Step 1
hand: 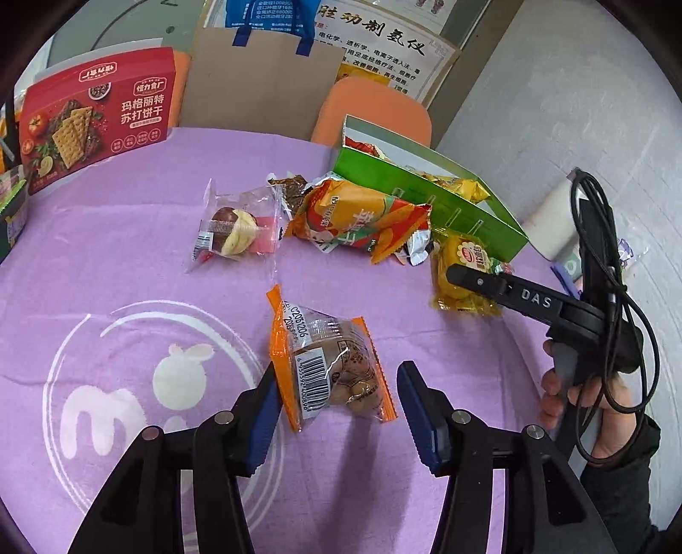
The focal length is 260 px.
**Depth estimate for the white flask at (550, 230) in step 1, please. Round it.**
Roughly 49 cm from the viewpoint.

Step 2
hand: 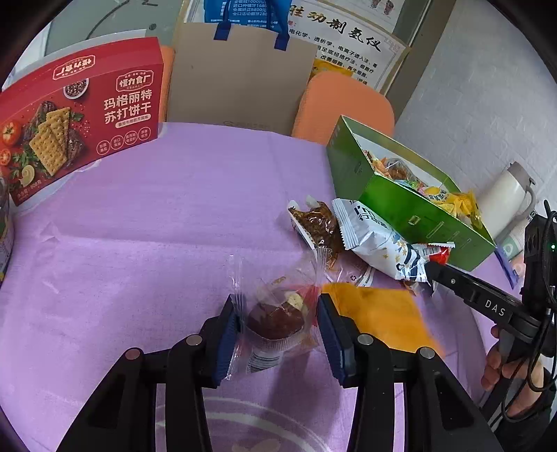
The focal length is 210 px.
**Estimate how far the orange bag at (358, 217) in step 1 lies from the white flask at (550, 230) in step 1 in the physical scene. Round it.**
Roughly 60 cm in a straight line.

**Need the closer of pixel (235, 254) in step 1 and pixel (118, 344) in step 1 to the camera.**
The closer one is pixel (118, 344) in step 1.

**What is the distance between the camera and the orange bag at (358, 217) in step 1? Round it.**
Roughly 18 cm from the viewpoint.

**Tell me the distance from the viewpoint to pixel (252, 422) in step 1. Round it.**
Estimated at 7 cm.

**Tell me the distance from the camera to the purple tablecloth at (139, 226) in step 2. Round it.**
Roughly 15 cm from the viewpoint.

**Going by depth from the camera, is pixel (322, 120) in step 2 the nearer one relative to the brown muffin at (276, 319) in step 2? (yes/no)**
No.

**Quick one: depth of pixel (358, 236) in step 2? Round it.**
It's roughly 15 cm from the lens.

